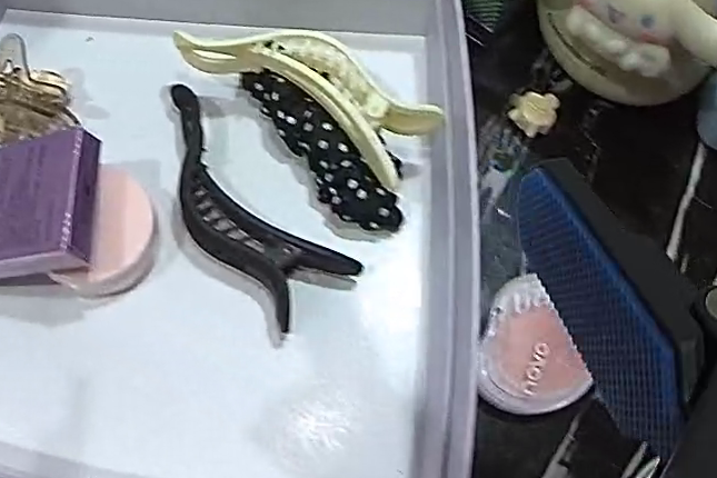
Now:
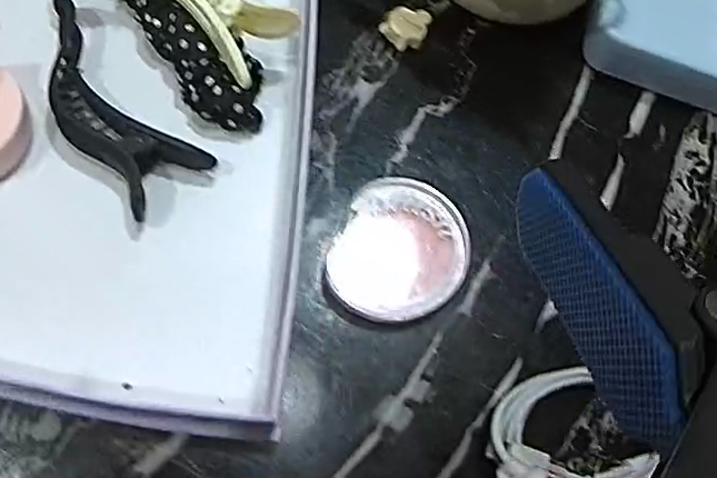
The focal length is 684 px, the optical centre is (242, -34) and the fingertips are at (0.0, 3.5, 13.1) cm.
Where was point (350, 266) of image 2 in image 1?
[492, 361]
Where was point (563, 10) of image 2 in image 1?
[683, 91]
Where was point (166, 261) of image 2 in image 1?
[311, 369]
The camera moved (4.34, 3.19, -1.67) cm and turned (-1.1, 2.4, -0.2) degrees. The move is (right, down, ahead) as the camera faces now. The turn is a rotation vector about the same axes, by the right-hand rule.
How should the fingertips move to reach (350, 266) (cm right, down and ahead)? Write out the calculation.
Same point in image 1: (492, 361)
Lens distortion: too large to triangulate
Estimated depth ≈ 22.6 cm
Right of the camera ≈ 3.9 cm
Down from the camera ≈ 10.7 cm
From the fingertips = (right, down, depth) - fingertips = (3.9, 10.7, 22.6) - (0.0, 3.5, 13.1) = (3.9, 7.2, 9.5) cm
Between the fingers? no
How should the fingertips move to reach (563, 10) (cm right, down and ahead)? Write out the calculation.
Same point in image 1: (683, 91)
Lens distortion: too large to triangulate
Estimated depth ≈ 28.6 cm
Right of the camera ≈ 14.6 cm
Down from the camera ≈ 2.0 cm
From the fingertips = (right, down, depth) - fingertips = (14.6, 2.0, 28.6) - (0.0, 3.5, 13.1) = (14.6, -1.5, 15.5) cm
Between the fingers? no
